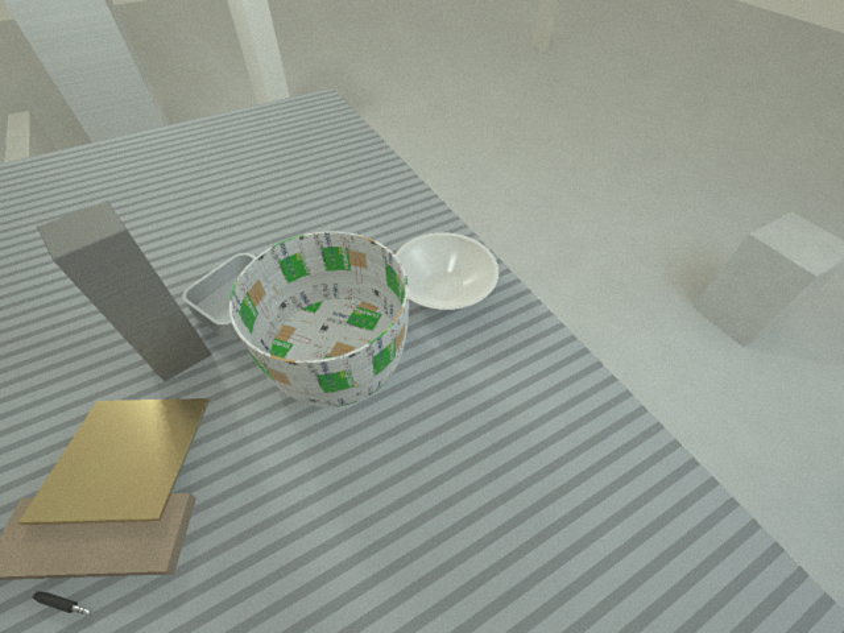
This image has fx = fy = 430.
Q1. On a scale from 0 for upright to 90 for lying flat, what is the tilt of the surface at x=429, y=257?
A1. 52°

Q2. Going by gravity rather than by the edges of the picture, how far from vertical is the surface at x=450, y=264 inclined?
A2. 55°

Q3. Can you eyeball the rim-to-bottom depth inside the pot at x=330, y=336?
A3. 9.1cm

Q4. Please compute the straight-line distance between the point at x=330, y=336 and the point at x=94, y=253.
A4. 21.6cm

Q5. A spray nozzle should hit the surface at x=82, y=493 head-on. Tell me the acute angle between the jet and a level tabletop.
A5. 82°

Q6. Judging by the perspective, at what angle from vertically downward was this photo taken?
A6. 39°

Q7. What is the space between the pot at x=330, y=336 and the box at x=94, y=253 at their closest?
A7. 5.2cm

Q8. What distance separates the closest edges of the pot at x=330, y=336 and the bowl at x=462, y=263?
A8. 1.0cm

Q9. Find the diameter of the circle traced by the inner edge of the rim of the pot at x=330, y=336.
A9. 15.4cm

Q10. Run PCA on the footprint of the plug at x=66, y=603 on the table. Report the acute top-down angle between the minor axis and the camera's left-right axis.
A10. 77°

